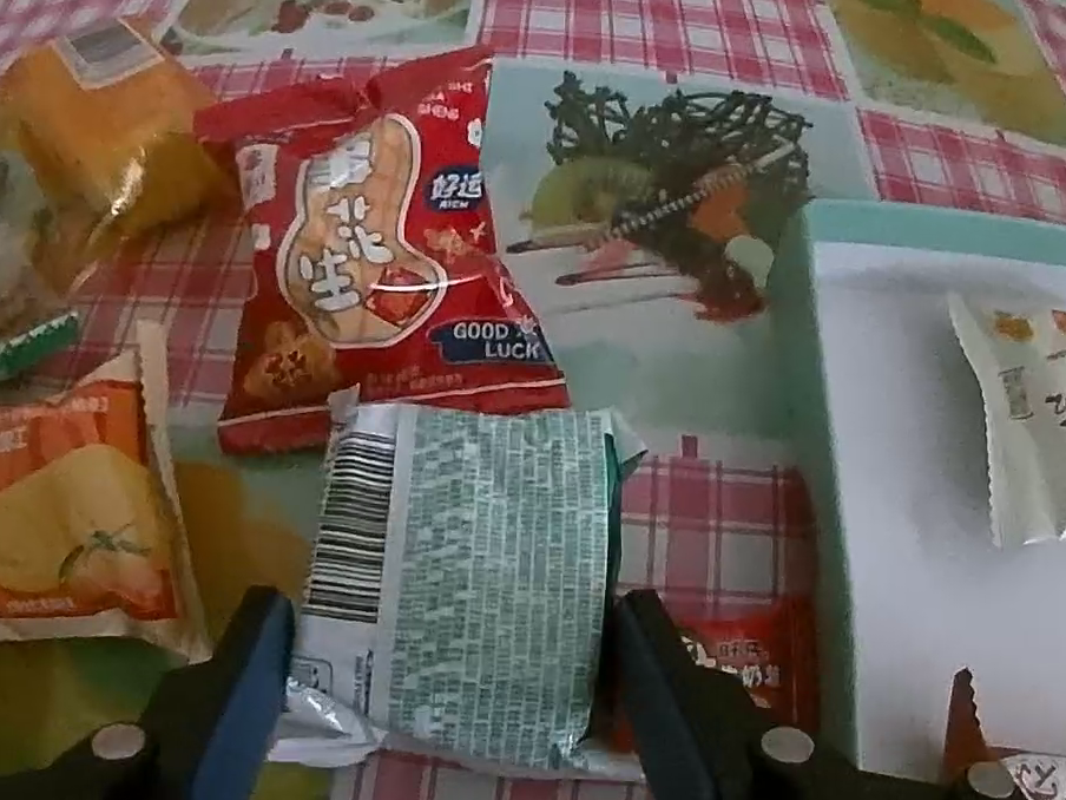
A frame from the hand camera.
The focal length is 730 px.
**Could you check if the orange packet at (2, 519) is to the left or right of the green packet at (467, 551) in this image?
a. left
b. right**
a

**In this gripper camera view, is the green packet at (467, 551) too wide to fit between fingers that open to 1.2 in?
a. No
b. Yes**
b

